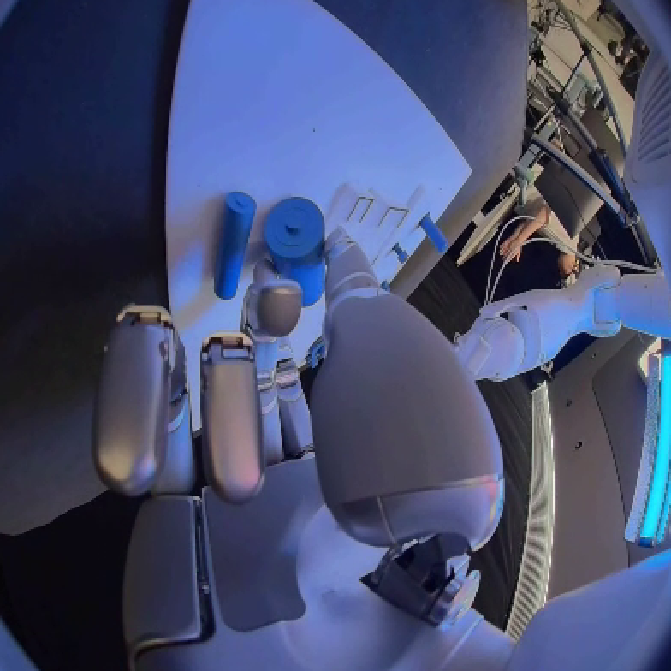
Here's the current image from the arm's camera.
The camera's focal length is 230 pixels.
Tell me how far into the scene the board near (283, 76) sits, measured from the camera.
7 centimetres.
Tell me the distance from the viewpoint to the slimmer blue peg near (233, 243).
10 centimetres.
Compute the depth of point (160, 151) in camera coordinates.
6 centimetres.
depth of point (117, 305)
9 centimetres.
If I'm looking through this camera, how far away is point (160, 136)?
5 centimetres.
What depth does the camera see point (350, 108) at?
10 centimetres.
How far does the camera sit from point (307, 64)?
7 centimetres.
